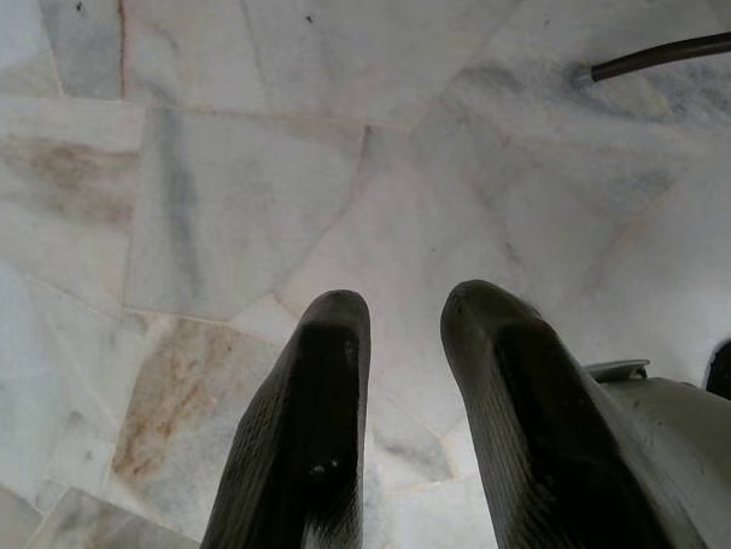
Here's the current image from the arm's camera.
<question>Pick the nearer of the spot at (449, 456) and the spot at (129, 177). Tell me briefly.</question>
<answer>Going with the spot at (449, 456).</answer>
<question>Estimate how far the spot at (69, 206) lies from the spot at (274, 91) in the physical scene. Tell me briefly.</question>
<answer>I'd say 40.1cm.</answer>
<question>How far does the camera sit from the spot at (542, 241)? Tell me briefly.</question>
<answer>Looks like 68.1cm.</answer>
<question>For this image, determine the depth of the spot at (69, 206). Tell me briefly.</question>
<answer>Depth: 82.6cm.</answer>
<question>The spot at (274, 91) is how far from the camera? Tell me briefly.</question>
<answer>Somewhere near 75.9cm.</answer>
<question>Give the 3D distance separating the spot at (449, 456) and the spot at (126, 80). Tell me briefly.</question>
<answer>I get 78.6cm.</answer>
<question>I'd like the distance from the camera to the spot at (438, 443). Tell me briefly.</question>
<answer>Looks like 69.7cm.</answer>
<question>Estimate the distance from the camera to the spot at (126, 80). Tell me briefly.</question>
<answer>That's 81.1cm.</answer>
